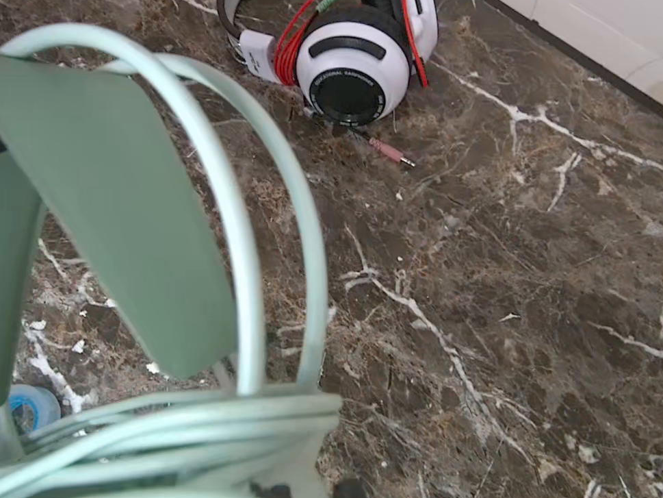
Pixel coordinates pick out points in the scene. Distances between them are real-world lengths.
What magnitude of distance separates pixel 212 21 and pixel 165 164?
39.9 cm

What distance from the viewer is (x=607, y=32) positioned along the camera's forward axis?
1.606 feet

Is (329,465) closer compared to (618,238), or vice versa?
(329,465)

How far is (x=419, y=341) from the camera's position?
38.4 centimetres

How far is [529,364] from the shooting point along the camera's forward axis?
0.383 metres

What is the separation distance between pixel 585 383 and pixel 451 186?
189mm

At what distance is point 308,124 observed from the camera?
1.455ft

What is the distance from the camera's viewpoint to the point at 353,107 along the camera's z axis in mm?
400

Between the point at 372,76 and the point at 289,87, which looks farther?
the point at 289,87

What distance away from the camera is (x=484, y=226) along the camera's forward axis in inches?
16.55

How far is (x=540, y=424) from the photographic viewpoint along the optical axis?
0.368 meters

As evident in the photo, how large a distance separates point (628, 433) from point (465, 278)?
0.540 ft

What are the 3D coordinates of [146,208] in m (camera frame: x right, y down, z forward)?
(-0.053, -0.011, 0.129)

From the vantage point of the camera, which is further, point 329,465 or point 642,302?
point 642,302

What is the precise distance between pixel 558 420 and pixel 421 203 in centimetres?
19.8

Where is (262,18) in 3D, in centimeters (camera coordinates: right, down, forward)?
(-7.3, -22.8, 48.2)

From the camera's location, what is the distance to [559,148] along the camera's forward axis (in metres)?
0.451
